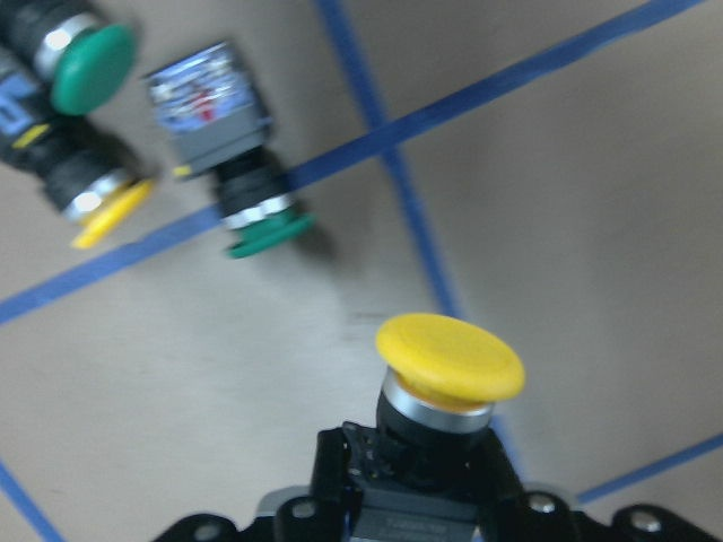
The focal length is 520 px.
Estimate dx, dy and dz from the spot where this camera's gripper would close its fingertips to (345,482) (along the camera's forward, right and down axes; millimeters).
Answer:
(-27, -17, -4)

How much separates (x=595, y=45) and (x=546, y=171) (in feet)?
0.18

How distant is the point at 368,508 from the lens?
0.13m

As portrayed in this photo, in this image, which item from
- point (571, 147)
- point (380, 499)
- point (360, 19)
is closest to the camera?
point (380, 499)

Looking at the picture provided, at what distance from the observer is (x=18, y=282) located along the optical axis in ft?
0.78

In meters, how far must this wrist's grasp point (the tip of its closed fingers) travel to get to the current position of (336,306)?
0.11

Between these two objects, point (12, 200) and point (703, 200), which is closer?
point (12, 200)

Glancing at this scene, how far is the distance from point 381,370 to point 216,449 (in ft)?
0.31

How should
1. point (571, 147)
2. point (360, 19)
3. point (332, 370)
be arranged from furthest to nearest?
point (332, 370) > point (571, 147) > point (360, 19)

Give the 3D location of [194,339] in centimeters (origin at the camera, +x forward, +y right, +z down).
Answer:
(25.3, -8.2, 3.2)

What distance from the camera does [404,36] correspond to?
0.22 metres

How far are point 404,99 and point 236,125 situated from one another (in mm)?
74

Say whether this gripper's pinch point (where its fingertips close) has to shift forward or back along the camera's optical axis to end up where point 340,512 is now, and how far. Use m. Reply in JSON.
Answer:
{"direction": "back", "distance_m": 0.042}

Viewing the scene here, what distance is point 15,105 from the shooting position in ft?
0.61

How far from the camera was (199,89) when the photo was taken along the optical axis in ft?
0.65

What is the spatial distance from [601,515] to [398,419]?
0.800 feet

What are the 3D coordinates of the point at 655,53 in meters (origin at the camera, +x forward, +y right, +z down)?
(0.231, 0.129, -0.097)

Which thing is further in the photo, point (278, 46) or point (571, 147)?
point (571, 147)

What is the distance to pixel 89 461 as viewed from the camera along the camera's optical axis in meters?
0.27

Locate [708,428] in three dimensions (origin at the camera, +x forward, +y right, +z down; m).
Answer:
(0.299, 0.197, 0.089)

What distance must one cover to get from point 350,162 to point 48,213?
13.5 cm

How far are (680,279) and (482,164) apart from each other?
0.403ft

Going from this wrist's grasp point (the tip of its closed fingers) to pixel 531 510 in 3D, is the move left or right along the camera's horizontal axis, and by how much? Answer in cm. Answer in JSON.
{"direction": "right", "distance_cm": 2.3}

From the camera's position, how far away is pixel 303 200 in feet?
0.78

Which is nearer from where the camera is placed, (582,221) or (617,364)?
(582,221)

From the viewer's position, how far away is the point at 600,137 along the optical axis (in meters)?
0.24

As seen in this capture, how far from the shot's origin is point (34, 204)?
22.8cm
